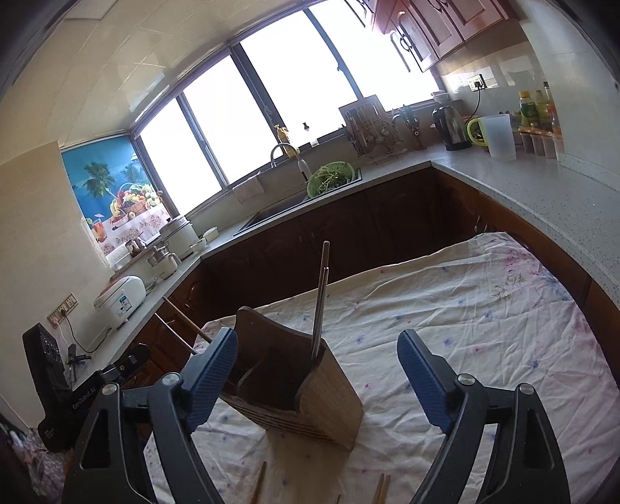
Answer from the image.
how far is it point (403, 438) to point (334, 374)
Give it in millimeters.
Somewhere around 120 mm.
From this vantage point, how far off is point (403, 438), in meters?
It's about 0.200 m away.
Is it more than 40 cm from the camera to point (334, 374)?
no
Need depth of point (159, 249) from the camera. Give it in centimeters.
Looks like 132.5 cm.
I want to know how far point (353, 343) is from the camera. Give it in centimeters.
Roughly 36.2 cm from the viewpoint.
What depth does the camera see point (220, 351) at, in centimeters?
I'd say 9.5 cm.
